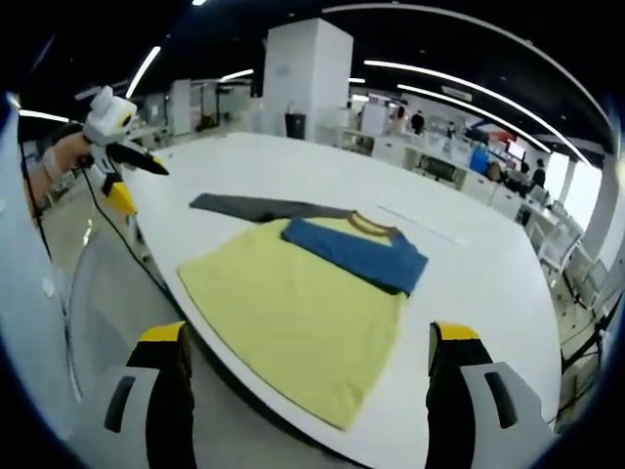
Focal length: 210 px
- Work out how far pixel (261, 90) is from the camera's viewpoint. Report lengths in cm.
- 285.2 cm
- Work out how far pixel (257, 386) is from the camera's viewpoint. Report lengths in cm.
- 19.7 cm
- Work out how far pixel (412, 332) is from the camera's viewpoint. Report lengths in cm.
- 26.9 cm
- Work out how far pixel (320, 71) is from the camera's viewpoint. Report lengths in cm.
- 230.5 cm
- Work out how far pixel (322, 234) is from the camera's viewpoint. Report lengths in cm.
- 46.3 cm
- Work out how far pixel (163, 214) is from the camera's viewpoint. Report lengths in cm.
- 49.0 cm
